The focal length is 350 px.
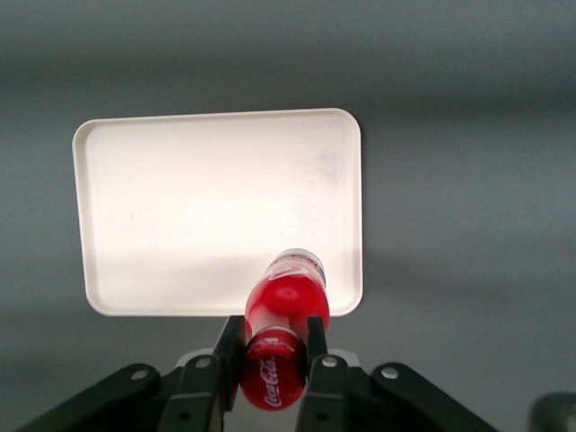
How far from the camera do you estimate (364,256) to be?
45.7cm

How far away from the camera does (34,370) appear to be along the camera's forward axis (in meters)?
0.505

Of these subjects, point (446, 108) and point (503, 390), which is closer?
point (446, 108)

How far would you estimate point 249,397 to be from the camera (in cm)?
13.6

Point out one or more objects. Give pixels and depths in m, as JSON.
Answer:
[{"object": "bottle", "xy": [281, 334], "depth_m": 0.143}]

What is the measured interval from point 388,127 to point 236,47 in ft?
0.720

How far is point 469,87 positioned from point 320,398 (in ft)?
1.479

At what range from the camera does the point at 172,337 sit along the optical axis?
0.486 meters

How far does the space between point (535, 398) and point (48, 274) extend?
2.275ft

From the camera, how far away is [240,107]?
449 mm

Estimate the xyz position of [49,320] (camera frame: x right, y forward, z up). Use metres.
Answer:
(-0.350, 0.496, -0.151)

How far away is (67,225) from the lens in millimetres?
481

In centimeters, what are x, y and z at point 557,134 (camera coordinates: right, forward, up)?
(32.8, 42.5, 10.1)

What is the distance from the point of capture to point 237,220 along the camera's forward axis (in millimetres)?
464

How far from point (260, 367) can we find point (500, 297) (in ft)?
1.405

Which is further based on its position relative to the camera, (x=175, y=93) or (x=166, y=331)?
(x=166, y=331)

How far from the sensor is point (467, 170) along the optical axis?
43.6 centimetres
